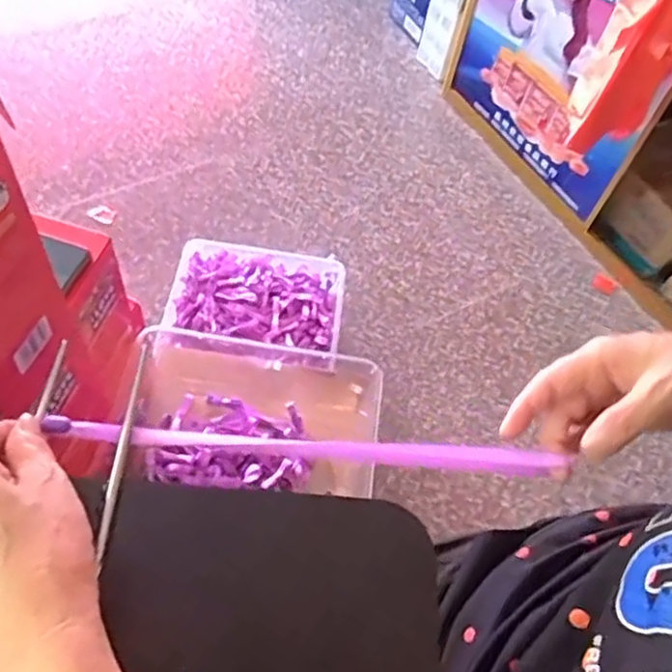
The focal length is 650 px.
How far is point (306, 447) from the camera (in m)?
0.351
